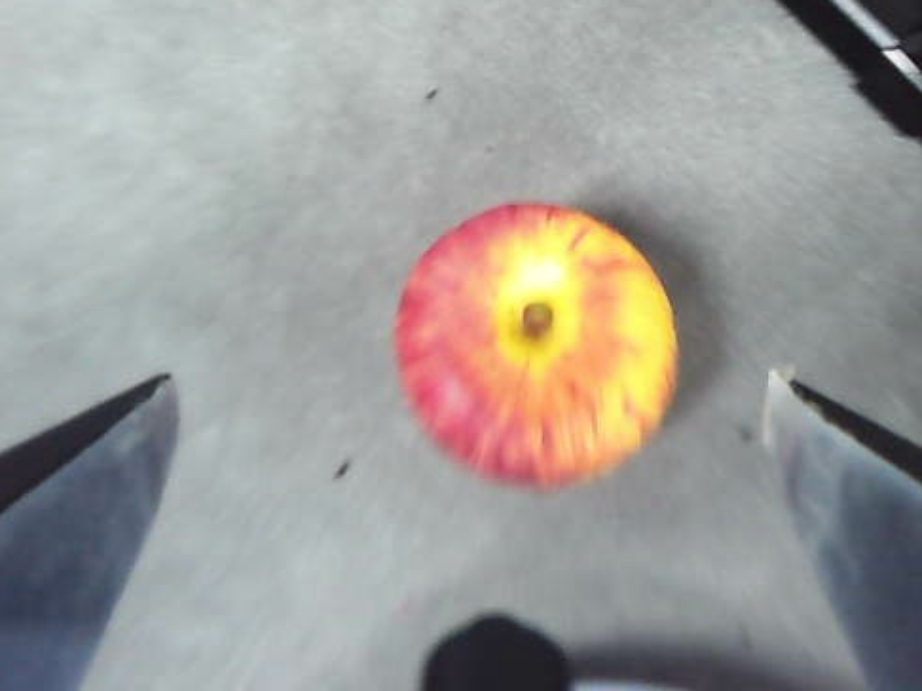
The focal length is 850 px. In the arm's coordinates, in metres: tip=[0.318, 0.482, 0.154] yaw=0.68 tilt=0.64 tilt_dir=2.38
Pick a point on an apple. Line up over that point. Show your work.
Apple: at (539, 342)
Going straight down, the gripper lands at: (505, 419)
Gap right in the image ~ 0.008 m
Gap up in the image ~ 0.018 m
Image right, in the arm's axes = (cos(yaw), sin(yaw)) = (cos(0.68), sin(0.68)) = (0.778, 0.629)
Image up, in the arm's axes = (-sin(yaw), cos(yaw)) = (-0.629, 0.778)
Move = gap right * image right + gap up * image up = 0.008 * (0.778, 0.629) + 0.018 * (-0.629, 0.778) = (-0.005, 0.019) m
Goal = tip + move = (0.318, 0.482) + (-0.005, 0.019) = (0.313, 0.501) m
Distance to move = sqrt((-0.005)**2 + 0.019**2) = 0.01965 m
Lined up before moving (within 0.02 m)? 0.01965 < 0.02, so yes
